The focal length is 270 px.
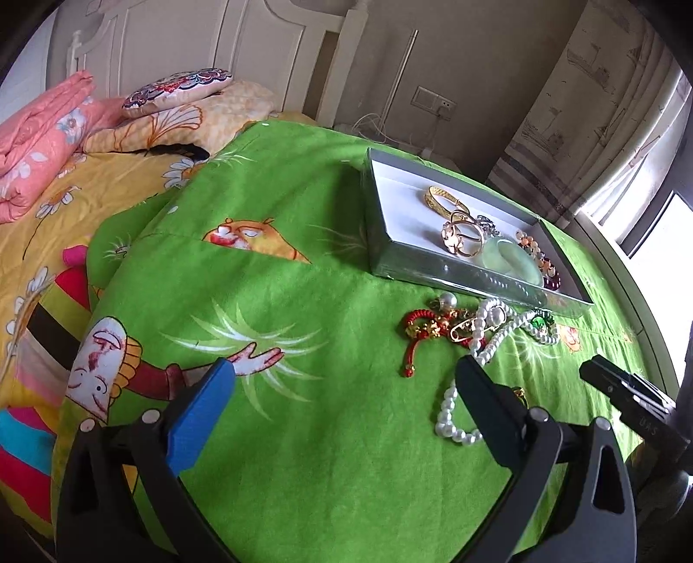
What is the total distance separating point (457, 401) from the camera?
0.446 feet

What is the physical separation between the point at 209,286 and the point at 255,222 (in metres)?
0.07

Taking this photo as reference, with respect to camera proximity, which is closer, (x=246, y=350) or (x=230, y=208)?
(x=246, y=350)

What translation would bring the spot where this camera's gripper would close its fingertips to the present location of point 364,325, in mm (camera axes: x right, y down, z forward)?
(11, -12, 23)

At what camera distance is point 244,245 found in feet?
0.54

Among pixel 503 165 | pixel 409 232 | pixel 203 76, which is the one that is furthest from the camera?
pixel 503 165

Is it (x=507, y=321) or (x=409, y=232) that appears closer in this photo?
(x=507, y=321)

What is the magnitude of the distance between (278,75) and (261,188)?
0.86 m

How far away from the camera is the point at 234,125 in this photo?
1.858 ft

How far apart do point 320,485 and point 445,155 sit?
116.5 cm

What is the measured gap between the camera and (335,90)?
0.77 m

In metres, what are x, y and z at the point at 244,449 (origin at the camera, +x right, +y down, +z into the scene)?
(-0.044, 0.071, 0.094)

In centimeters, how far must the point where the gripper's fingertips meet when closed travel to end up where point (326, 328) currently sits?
2.1

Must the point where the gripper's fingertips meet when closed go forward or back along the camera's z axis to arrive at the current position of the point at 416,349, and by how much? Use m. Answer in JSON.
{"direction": "forward", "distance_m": 0.022}

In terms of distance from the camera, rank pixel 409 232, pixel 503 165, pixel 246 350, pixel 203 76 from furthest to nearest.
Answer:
pixel 503 165, pixel 203 76, pixel 409 232, pixel 246 350

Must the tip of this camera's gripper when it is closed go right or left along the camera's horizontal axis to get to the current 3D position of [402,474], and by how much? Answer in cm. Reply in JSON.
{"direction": "right", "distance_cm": 2.8}

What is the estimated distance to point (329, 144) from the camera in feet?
1.05

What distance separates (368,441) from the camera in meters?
0.11

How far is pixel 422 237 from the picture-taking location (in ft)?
0.75

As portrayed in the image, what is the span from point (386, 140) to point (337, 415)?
0.92m

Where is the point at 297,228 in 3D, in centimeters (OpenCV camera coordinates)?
(-3.5, -4.2, 19.1)

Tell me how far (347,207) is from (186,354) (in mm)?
174

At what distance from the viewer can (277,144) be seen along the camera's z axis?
28.6 cm

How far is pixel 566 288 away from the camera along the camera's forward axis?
0.862 ft

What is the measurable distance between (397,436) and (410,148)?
971mm

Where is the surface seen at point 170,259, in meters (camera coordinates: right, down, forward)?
(-0.110, -0.016, 0.142)

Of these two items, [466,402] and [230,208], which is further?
[230,208]
